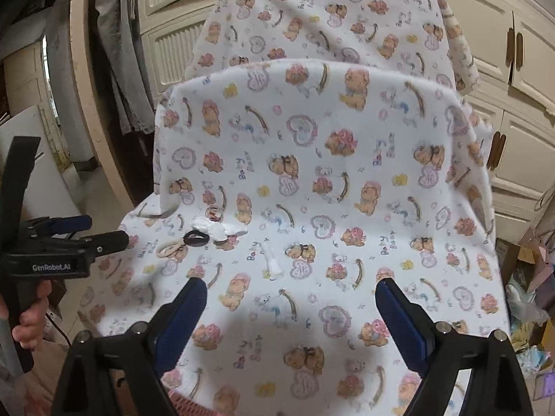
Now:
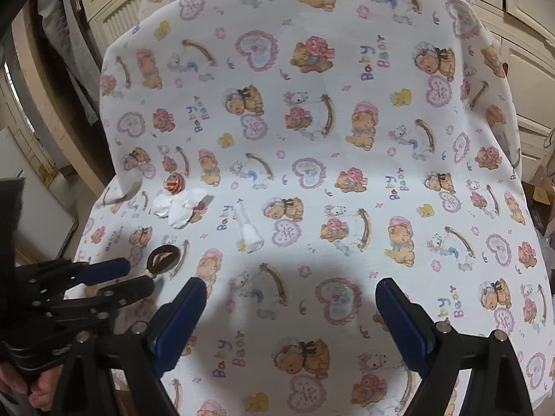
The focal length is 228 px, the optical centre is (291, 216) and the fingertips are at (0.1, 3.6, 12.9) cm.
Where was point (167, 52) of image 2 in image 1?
[231, 111]
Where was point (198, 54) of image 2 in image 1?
[255, 120]
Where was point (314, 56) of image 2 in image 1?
[342, 144]
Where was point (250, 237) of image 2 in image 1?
[274, 269]
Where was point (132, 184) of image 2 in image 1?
[171, 206]
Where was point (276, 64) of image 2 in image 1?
[314, 143]
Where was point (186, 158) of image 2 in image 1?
[225, 196]
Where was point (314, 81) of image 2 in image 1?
[339, 161]
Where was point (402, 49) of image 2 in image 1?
[406, 145]
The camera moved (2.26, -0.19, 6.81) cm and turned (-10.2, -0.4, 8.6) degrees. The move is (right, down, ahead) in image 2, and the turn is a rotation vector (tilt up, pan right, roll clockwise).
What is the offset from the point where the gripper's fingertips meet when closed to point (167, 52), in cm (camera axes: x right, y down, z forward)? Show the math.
Match in image 1: (231, 111)
Lens distortion: too large to triangulate
Estimated depth ≈ 13.9 cm
Right of the camera ≈ -10.9 cm
Down from the camera ≈ -14.5 cm
Offset = (right, down, depth) - fingertips = (-10.9, -14.5, 13.9) - (0.1, 3.6, 12.9) = (-11.0, -18.1, 1.0) cm
Between the fingers? no
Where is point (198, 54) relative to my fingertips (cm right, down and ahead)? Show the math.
Match in image 1: (255, 120)
Lens distortion: too large to triangulate
Estimated depth ≈ 14.4 cm
Right of the camera ≈ -7.9 cm
Down from the camera ≈ -13.7 cm
Offset = (right, down, depth) - fingertips = (-7.9, -13.7, 14.4) - (0.1, 3.6, 12.9) = (-8.0, -17.3, 1.5) cm
Between the fingers? no
